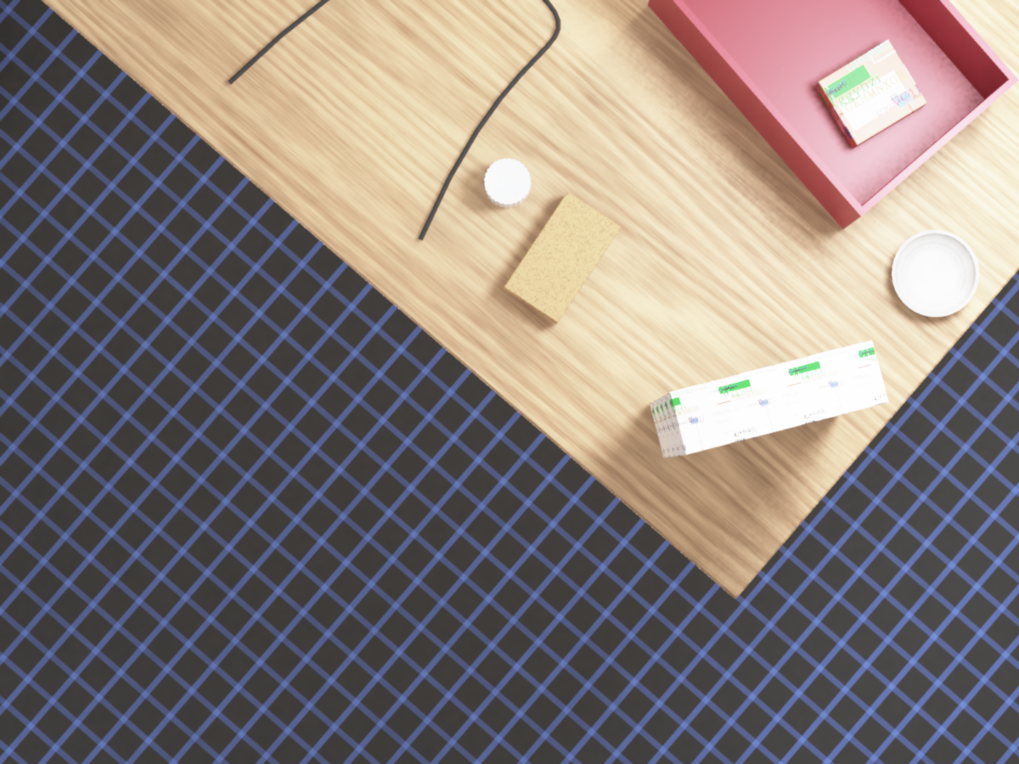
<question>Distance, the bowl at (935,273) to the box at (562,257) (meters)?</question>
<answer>0.37 m</answer>
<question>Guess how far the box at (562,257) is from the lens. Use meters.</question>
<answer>2.30 m</answer>
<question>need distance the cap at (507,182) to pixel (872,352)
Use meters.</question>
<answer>0.45 m</answer>
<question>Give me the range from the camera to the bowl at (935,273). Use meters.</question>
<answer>2.32 m</answer>
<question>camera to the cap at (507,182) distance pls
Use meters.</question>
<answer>2.30 m</answer>
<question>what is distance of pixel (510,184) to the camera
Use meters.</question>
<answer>2.30 m</answer>
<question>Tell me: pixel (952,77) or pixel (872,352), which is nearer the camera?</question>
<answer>pixel (872,352)</answer>
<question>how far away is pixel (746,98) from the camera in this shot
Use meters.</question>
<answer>2.26 m</answer>
